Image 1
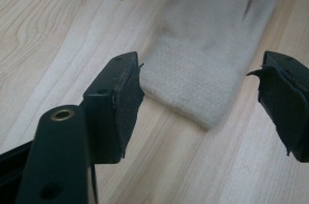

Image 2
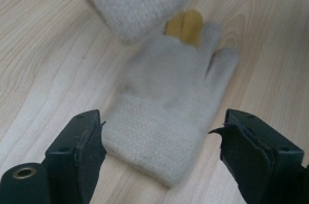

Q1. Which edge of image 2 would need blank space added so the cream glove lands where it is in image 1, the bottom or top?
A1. Bottom

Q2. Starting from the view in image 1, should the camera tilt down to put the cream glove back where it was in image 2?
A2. No

